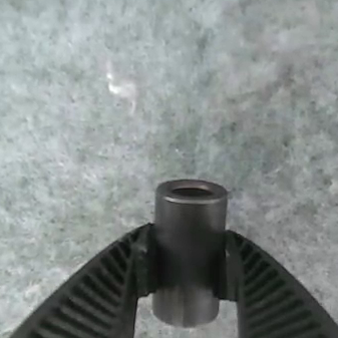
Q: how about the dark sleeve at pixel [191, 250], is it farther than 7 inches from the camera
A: No
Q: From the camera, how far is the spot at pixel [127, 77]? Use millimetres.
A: 133 millimetres
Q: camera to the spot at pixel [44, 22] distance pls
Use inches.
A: 5.3 inches
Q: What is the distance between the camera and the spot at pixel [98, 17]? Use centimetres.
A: 13.2 centimetres
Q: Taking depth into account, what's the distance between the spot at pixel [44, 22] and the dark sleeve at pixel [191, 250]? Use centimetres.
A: 7.7 centimetres
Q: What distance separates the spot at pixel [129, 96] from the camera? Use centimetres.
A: 13.4 centimetres
